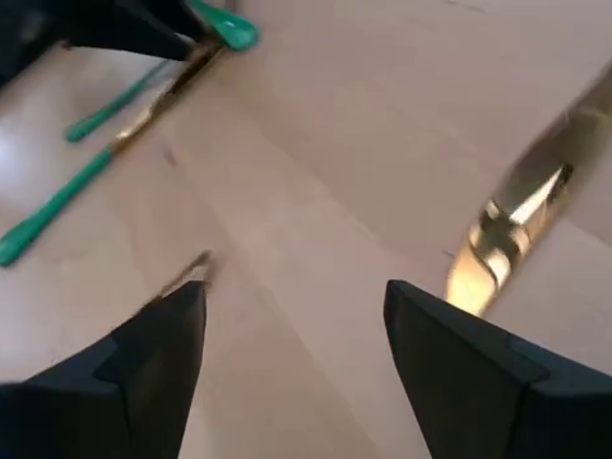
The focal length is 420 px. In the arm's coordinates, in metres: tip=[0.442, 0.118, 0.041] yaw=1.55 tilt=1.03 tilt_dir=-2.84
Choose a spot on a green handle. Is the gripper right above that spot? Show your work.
Green handle: pixel (15, 241)
Spot straight below the gripper: (355, 347)
Offset right in the image ≈ -0.205 m
Offset up in the image ≈ 0.093 m
Image right, in the arm's axes = (cos(yaw), sin(yaw)) = (cos(1.55), sin(1.55)) = (0.021, 1.000)
Image up, in the arm's axes = (-sin(yaw), cos(yaw)) = (-1.000, 0.021)
Move = offset right * image right + offset up * image up = -0.205 * (0.021, 1.000) + 0.093 * (-1.000, 0.021) = (-0.097, -0.203) m
New position = tip + move = (0.442, 0.118) + (-0.097, -0.203) = (0.345, -0.085) m
Length of the move = sqrt((-0.097)^2 + (-0.203)^2) = 0.225 m
Lined up (within 0.02 m)? 0.225 >= 0.02, so no
